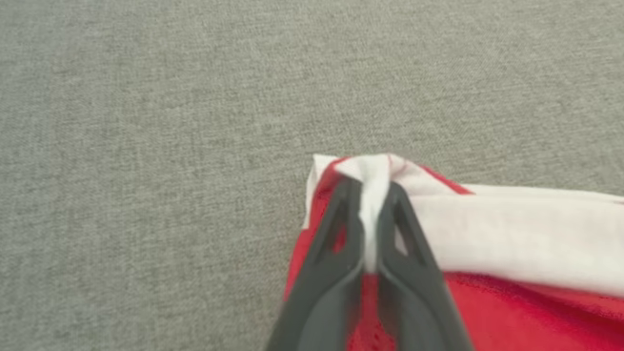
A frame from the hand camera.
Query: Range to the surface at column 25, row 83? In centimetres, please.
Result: approx. 17 cm
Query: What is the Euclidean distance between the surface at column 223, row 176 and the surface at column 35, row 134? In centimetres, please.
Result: approx. 6 cm
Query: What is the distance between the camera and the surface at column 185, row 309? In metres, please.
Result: approx. 0.12 m
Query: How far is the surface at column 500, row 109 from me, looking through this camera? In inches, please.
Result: approx. 6 in
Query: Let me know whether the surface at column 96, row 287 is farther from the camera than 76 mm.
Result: yes
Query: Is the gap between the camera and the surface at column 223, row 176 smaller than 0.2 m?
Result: yes
